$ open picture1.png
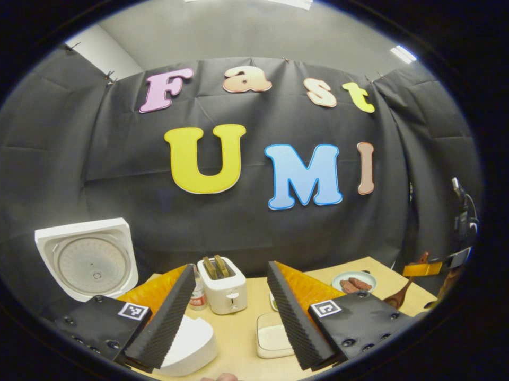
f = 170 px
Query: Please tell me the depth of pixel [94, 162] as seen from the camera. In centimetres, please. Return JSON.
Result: {"estimate_cm": 59.2}
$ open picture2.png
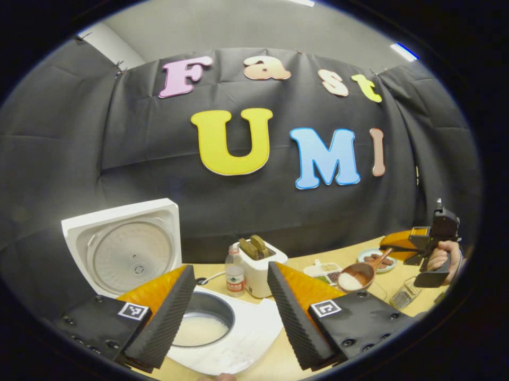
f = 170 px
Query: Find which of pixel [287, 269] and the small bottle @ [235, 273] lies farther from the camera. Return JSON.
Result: {"estimate": "small bottle @ [235, 273]"}
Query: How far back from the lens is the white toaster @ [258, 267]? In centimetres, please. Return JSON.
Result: {"estimate_cm": 48.3}
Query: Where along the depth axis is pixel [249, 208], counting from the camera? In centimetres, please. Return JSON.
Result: {"estimate_cm": 75.1}
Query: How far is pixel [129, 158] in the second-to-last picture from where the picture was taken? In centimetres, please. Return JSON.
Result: {"estimate_cm": 64.0}
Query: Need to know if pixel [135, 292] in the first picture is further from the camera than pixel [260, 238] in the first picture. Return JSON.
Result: {"estimate": false}
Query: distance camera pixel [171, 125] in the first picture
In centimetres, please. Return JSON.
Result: {"estimate_cm": 67.0}
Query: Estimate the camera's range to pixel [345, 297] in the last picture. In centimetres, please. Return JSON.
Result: {"estimate_cm": 6.9}
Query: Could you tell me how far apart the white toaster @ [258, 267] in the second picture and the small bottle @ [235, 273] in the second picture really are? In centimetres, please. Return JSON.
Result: {"estimate_cm": 9.1}
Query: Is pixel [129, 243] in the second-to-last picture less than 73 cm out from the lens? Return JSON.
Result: {"estimate": true}
